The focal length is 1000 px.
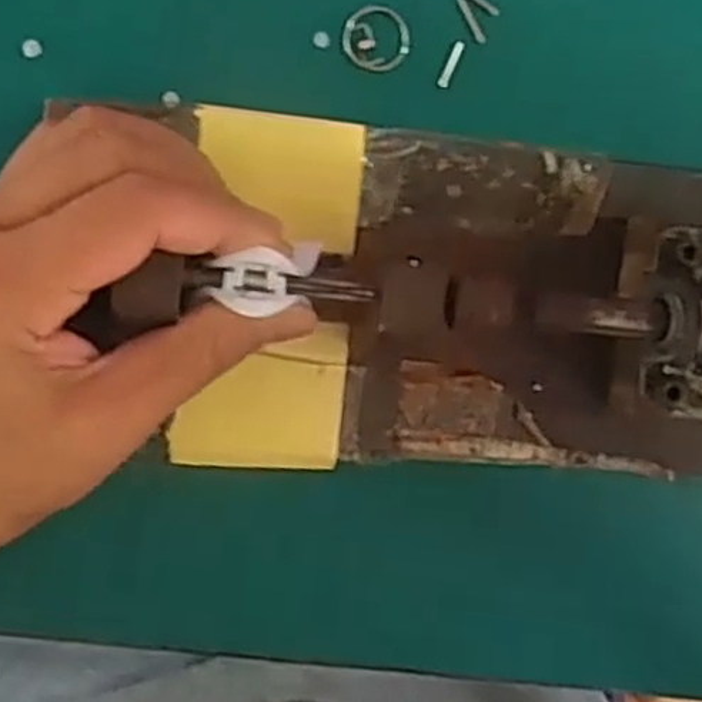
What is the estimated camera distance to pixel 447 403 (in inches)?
12.55

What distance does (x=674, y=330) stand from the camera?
27.3 centimetres

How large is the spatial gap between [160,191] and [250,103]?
0.261ft

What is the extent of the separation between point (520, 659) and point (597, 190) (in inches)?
7.78

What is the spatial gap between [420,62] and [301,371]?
0.11 metres

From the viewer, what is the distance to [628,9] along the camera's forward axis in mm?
333

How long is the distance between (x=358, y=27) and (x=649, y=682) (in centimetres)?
26.5

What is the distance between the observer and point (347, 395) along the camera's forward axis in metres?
0.31

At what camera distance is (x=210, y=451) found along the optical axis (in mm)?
307

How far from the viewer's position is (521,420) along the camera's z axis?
32.3 centimetres

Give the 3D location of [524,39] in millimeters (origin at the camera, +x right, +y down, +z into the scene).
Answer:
(56, -102, 323)

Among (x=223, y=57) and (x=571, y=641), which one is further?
(x=571, y=641)

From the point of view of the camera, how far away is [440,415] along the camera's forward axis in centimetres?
31.9

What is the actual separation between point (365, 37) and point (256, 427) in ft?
0.42

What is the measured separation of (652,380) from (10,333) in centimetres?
18.5

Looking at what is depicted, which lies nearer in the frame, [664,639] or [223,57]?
[223,57]

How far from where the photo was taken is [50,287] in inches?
9.09

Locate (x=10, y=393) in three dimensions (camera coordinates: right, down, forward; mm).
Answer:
(-83, 10, 238)

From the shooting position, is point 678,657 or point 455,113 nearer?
point 455,113

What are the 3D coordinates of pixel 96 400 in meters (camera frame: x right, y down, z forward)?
(-0.065, 0.012, 0.251)

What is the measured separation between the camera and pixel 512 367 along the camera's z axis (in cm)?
32.1
